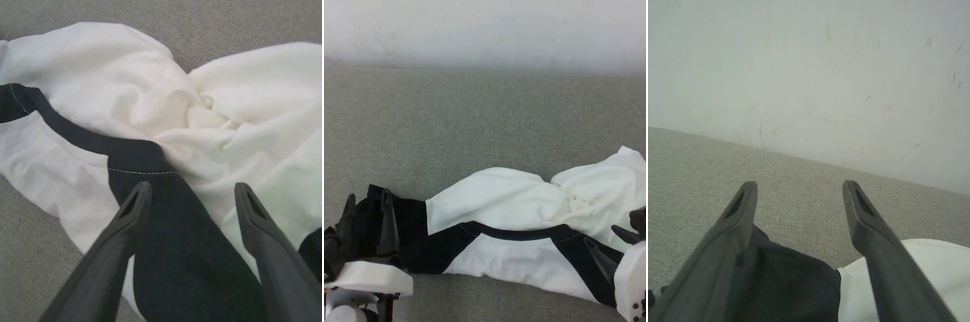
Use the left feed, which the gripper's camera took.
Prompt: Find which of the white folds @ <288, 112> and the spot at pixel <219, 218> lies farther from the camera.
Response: The spot at pixel <219, 218> is farther.

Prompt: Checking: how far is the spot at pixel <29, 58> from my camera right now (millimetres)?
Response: I'd say 204 millimetres.

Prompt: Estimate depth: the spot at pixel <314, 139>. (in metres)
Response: It's 0.102 metres away.

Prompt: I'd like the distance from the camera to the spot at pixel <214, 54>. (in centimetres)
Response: Maybe 20.6 centimetres.

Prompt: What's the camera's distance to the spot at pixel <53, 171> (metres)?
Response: It's 0.175 metres away.

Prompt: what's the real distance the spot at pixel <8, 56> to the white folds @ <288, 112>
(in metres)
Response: The distance is about 0.248 metres.

